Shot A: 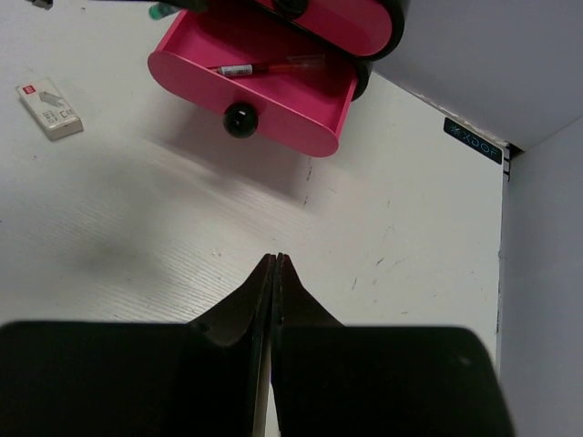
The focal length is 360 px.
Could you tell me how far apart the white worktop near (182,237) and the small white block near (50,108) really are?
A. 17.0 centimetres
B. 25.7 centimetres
A.

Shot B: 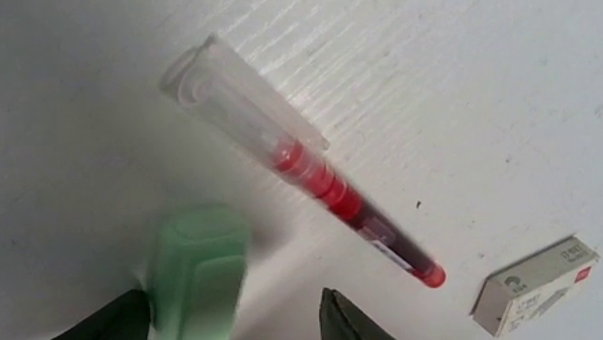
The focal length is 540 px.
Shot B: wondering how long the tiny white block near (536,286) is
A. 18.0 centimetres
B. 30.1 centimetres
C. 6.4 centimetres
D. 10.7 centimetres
C.

